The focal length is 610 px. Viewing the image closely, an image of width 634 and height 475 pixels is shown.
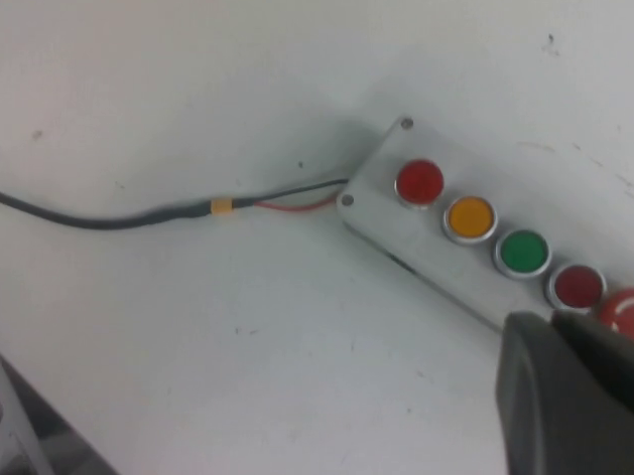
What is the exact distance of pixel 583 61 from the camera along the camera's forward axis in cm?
42.8

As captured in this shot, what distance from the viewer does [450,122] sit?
428 mm

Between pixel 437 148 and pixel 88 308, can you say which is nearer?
pixel 437 148

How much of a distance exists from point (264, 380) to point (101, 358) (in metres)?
0.12

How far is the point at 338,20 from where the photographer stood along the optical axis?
17.86 inches

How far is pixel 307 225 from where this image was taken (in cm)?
42.8

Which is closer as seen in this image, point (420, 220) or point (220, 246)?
point (420, 220)

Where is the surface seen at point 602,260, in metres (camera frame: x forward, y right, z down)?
(0.326, 0.151, 0.012)

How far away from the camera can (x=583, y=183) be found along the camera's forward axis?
41.0cm

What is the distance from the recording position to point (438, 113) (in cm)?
43.1

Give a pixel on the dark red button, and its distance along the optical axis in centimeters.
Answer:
[578, 286], 32.4 centimeters

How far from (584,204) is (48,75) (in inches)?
15.82

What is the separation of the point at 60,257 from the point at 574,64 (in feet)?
1.27

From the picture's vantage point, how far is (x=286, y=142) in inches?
17.34

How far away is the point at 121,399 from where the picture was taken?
421 millimetres

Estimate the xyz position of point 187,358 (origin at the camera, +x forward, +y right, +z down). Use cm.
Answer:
(42.1, -8.9, 8.4)

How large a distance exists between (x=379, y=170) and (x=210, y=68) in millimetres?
177
